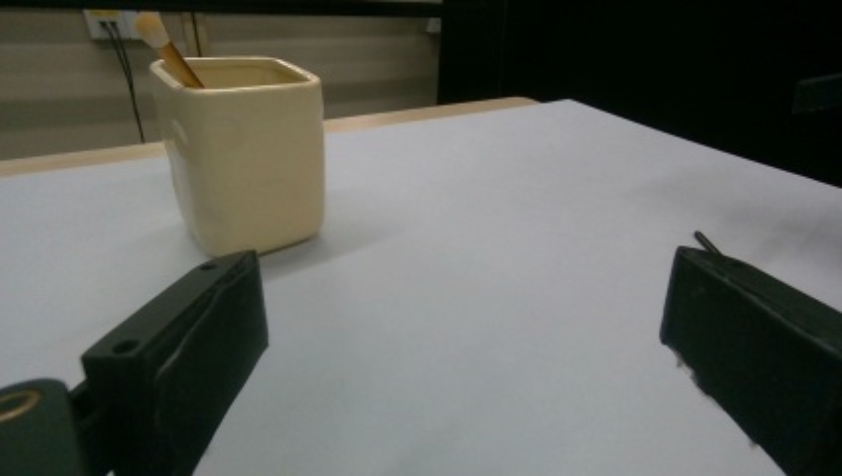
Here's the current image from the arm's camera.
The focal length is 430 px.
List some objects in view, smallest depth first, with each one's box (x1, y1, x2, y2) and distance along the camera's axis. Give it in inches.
1. wooden brush: [135, 12, 205, 89]; 7.6 in
2. cream ceramic cup: [151, 58, 324, 256]; 9.4 in

